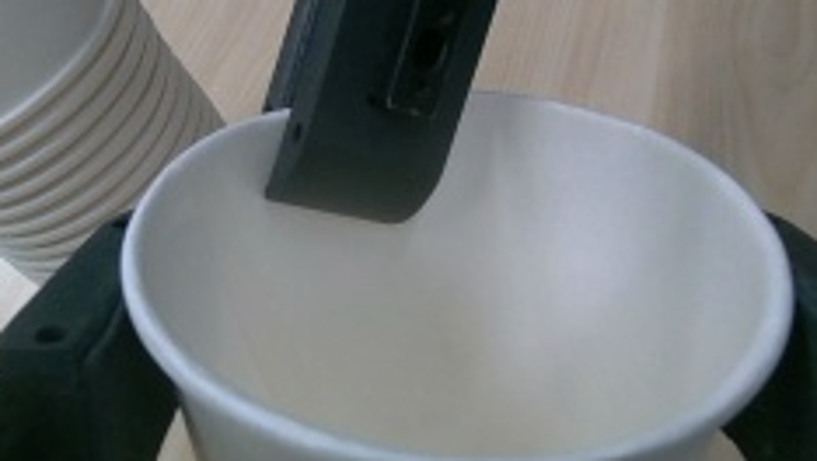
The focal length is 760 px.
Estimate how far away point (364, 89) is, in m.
0.087
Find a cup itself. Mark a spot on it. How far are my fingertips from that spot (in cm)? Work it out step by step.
Where the fingertips would meet: at (428, 249), depth: about 11.4 cm
Cup itself: at (462, 375), depth: about 12.1 cm
Ahead = object depth - fingertip depth = 12.1 - 11.4 = 0.7 cm
Right of the fingertips: about 0.6 cm
Down from the fingertips: about 2.1 cm
Straight-line distance = sqrt(ahead^2 + right^2 + down^2) = sqrt(0.7^2 + 0.6^2 + 2.1^2) = 2.3 cm
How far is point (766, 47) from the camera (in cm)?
23.1
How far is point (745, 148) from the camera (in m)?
0.212
